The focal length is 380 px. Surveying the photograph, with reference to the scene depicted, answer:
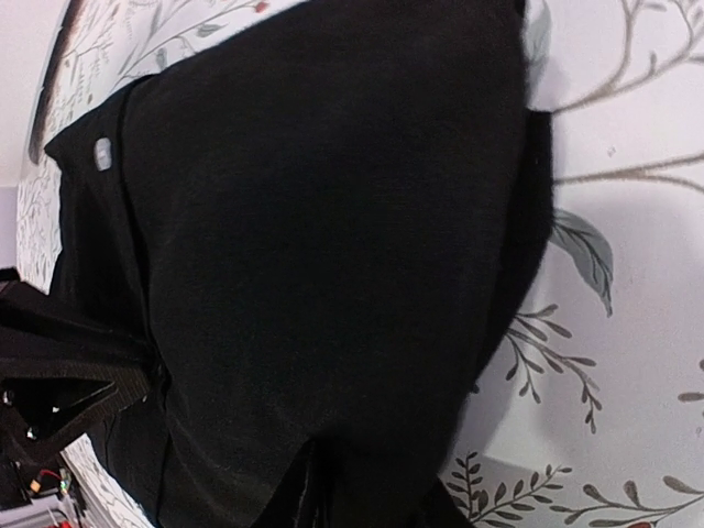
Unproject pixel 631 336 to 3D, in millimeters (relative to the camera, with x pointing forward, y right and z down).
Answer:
(64, 60, 16)

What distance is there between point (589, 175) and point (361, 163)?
0.169ft

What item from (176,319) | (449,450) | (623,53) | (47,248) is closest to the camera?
(623,53)

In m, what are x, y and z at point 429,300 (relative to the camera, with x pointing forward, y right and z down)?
(0.082, 0.017, 0.009)

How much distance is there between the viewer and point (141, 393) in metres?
0.13

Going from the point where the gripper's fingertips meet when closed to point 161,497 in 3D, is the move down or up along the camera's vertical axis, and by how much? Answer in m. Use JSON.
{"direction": "down", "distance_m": 0.064}

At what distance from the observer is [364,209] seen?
8.6 cm

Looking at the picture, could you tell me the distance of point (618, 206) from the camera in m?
0.07

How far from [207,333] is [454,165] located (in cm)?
8.5

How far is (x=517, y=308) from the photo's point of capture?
0.257 feet

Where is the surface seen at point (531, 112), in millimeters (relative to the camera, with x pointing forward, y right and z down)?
(74, 40, -34)

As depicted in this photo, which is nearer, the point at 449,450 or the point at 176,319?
the point at 449,450

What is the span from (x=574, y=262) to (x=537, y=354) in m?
0.02

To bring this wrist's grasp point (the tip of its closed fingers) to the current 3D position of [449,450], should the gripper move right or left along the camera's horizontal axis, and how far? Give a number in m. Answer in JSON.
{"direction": "right", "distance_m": 0.023}

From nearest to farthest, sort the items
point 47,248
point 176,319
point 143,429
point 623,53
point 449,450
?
point 623,53 → point 449,450 → point 176,319 → point 143,429 → point 47,248

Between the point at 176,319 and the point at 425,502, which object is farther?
the point at 176,319

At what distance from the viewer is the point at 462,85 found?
73 mm

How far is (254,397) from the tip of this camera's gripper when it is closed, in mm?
34

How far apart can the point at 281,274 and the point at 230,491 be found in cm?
8.8

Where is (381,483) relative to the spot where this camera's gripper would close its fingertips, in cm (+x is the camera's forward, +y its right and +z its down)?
(-0.7, 0.6, 0.5)

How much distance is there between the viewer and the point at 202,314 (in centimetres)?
10.7

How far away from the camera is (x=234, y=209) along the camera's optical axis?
98 mm

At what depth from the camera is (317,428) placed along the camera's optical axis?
0.09 meters

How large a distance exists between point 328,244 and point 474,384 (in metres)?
0.05

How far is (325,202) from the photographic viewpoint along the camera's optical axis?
0.293 feet

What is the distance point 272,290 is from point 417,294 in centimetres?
3.9

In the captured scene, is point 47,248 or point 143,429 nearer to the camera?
point 143,429
